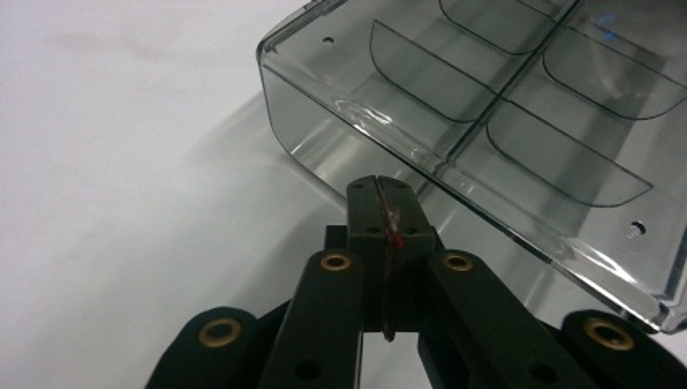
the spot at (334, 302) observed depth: 6.1 cm
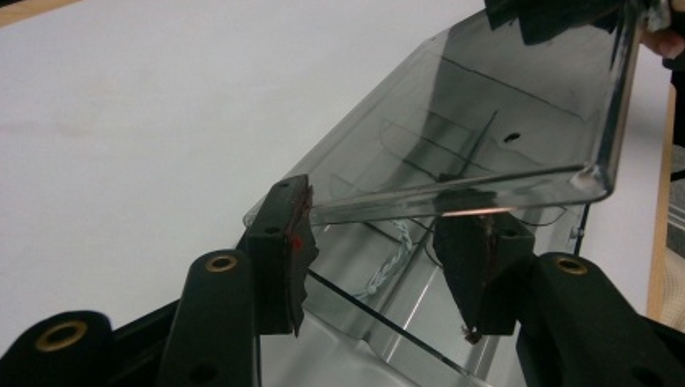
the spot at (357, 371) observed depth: 15.9 cm
